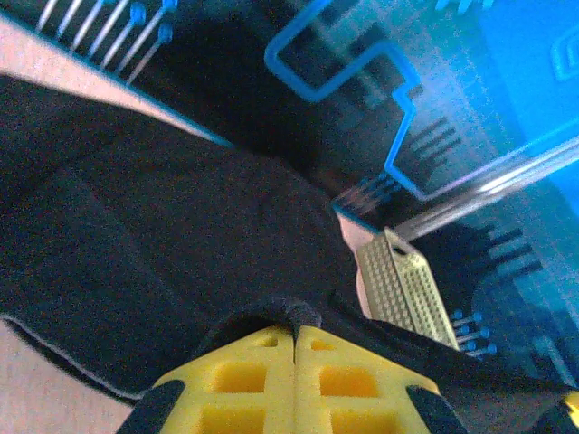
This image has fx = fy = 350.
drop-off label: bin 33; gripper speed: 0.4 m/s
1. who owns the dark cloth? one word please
unknown
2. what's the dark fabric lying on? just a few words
a pale, pinkish-beige surface
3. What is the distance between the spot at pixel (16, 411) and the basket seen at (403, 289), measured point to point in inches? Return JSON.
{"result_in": 23.1}
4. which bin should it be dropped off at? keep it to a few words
bin 33
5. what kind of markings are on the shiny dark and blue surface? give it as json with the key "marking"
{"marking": "light blue circuit-like lines, some ending in dots"}
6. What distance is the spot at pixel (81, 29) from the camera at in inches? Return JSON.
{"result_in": 16.6}
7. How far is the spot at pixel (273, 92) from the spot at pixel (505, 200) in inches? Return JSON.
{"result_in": 25.7}
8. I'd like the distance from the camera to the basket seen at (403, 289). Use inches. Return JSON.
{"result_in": 26.2}
